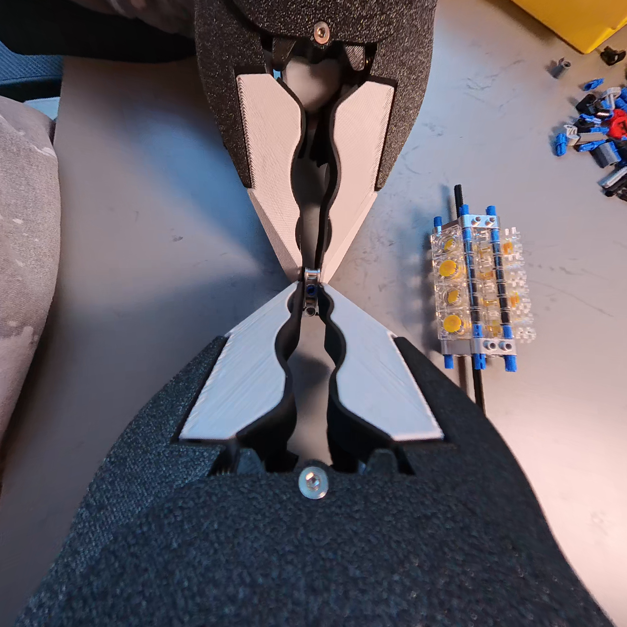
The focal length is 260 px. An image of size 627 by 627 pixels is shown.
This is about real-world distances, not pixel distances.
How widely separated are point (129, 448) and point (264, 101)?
0.130 meters

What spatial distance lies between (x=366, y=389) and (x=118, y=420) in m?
0.151

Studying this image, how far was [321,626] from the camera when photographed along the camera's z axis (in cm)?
3.6

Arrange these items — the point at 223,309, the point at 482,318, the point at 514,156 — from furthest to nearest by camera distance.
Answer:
the point at 514,156, the point at 223,309, the point at 482,318

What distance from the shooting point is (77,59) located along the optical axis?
0.678 feet

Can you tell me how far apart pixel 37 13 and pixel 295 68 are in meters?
0.241

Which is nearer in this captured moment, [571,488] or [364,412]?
[364,412]

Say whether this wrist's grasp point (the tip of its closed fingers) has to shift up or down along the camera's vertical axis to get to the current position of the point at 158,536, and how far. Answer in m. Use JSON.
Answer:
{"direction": "down", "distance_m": 0.052}

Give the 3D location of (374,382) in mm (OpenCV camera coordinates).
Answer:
(18, 21, 78)

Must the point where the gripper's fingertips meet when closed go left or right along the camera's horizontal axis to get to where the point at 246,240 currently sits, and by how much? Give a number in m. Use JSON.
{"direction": "left", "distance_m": 0.045}

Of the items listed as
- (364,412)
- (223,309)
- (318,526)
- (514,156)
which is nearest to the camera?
(318,526)

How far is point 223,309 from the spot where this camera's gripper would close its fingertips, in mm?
59

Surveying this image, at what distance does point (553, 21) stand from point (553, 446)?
32.2 cm

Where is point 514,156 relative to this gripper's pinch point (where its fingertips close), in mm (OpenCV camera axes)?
(147, -100, 40)

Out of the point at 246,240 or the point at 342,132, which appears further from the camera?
the point at 246,240

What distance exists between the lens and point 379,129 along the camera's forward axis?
0.386ft

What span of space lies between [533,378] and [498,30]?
28.4 centimetres

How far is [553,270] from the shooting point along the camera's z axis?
0.569 feet

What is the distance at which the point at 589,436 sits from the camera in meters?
0.151

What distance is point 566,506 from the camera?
5.62 inches

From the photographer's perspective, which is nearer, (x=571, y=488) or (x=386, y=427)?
(x=386, y=427)

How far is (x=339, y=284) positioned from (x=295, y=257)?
4.0cm

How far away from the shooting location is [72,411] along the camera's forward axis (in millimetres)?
150

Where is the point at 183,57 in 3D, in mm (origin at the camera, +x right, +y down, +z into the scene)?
(-103, -203, 208)

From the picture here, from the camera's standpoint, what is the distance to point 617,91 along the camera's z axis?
0.198 m

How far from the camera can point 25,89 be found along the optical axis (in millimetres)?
255

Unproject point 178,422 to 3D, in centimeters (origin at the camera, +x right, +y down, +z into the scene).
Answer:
(-3.4, 2.8, 6.7)
